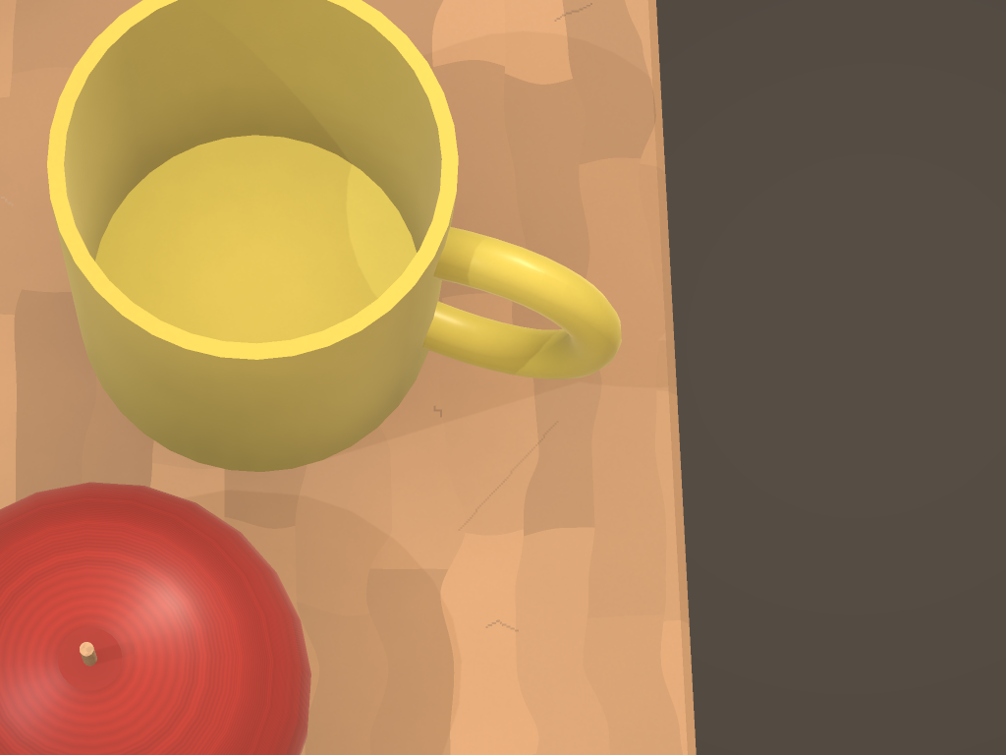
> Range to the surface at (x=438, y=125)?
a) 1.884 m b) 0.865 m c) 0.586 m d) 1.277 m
c)
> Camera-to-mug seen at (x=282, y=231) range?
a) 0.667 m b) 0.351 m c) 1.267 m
a)
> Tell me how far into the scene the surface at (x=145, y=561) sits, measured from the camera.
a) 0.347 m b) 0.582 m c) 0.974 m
b)
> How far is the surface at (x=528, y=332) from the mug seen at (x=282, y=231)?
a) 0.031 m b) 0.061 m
b)
